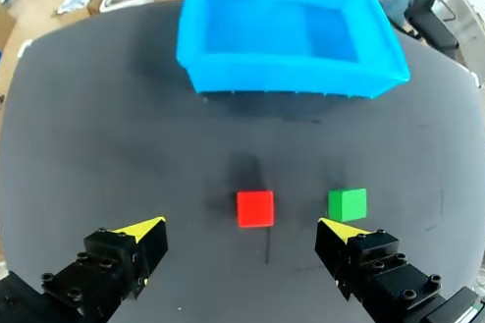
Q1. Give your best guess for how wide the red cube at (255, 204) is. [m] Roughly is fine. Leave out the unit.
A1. 0.03

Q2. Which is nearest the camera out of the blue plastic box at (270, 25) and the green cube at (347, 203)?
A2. green cube

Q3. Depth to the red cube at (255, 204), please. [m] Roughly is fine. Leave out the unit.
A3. 0.17

